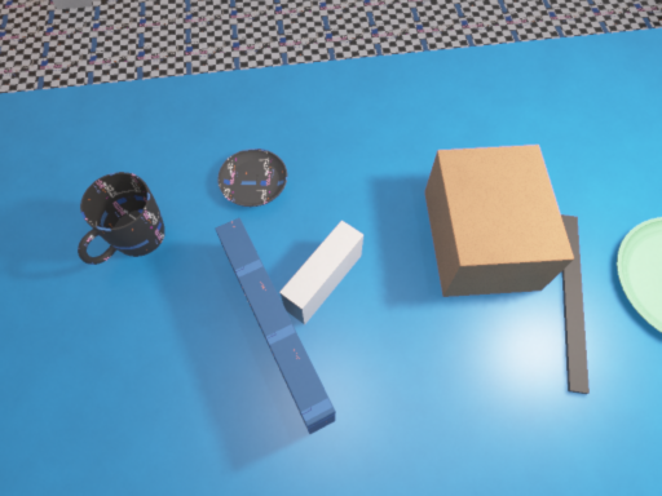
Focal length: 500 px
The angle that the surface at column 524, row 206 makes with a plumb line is 90 deg.
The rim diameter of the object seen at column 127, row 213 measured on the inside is 77mm.
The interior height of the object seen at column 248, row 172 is 12mm.
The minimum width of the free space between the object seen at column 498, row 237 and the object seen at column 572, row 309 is 27mm.
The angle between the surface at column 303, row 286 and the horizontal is 0 deg.
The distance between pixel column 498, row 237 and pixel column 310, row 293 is 222mm.
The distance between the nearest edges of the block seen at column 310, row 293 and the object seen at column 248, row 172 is 107mm.
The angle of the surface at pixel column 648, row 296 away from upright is 90 deg.
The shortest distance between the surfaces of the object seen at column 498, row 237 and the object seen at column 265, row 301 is 191mm.
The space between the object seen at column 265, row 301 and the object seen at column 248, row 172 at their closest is 50mm.
